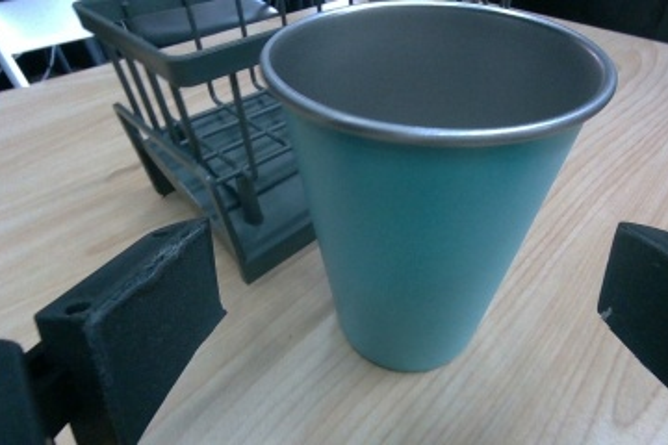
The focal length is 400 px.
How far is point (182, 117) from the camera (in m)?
0.15
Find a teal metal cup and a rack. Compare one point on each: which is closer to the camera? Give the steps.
Teal metal cup: pixel (440, 95), depth ~ 14.5 cm
Rack: pixel (214, 149), depth ~ 21.2 cm
Depths: 14.5 < 21.2
Answer: teal metal cup
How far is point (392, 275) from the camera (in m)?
0.11
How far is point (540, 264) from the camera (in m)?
0.20
